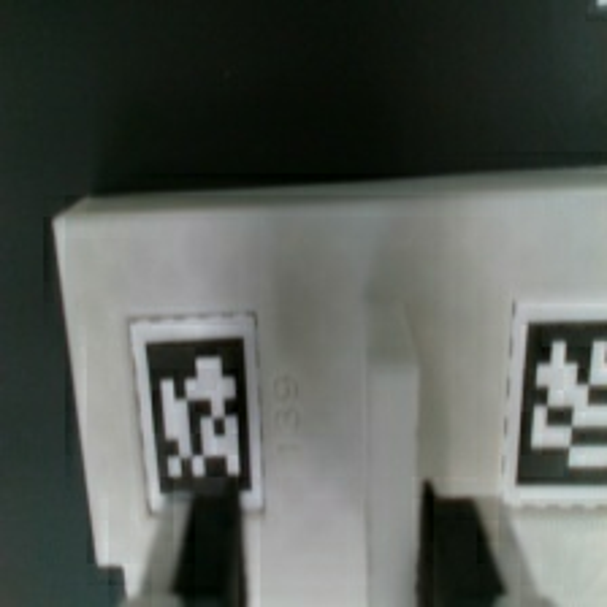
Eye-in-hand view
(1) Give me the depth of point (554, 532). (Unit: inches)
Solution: The depth is 3.6 inches.
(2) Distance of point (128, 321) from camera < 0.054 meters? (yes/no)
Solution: No.
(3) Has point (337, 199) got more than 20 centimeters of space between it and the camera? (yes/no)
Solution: No.
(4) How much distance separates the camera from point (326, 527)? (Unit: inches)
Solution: Roughly 3.6 inches.
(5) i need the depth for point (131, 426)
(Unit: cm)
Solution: 9.1 centimeters, roughly.
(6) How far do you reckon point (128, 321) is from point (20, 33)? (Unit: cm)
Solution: It's about 4.1 centimeters.
